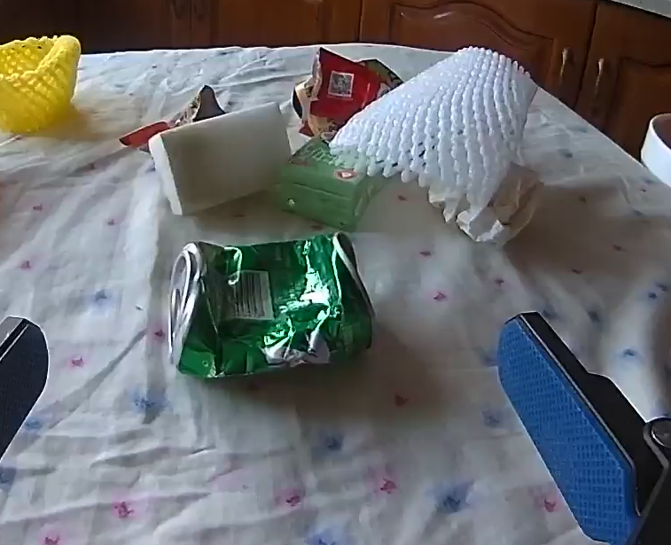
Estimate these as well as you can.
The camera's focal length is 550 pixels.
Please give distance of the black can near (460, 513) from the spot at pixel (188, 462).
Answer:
no black can in view
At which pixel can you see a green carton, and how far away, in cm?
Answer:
(327, 188), 31 cm
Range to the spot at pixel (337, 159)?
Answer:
32 cm
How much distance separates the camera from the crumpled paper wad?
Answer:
29 cm
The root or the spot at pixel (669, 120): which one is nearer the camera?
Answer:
root not visible
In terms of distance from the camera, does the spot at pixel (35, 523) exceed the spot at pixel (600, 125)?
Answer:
no
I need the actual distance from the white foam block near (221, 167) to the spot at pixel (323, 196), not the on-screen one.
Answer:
6 cm
